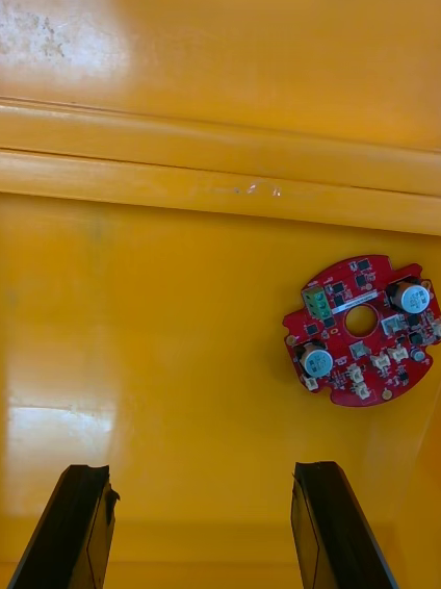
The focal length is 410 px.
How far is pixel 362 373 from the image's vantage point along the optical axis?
24.2cm

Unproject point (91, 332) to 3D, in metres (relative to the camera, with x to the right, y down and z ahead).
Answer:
(-0.075, 0.022, 0.234)

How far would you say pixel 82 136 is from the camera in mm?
141

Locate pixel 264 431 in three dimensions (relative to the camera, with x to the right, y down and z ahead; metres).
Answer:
(0.029, 0.089, 0.270)

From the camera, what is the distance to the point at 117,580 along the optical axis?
29.4 cm

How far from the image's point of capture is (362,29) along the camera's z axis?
0.195 m

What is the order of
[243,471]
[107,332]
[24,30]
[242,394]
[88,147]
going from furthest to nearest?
[243,471], [242,394], [107,332], [24,30], [88,147]

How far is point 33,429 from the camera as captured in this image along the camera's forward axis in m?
0.253

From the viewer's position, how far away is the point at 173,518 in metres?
0.289

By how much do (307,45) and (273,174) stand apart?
0.090 m

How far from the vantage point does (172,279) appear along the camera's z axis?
0.228 metres

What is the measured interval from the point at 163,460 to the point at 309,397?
10.4cm

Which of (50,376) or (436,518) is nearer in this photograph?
(50,376)

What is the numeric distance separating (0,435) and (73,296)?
108mm

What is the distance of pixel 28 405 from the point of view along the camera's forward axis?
24.7 cm

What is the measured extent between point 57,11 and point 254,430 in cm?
25.4

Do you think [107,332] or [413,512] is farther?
[413,512]

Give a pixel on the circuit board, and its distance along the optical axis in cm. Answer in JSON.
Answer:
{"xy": [363, 330], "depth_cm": 24.3}
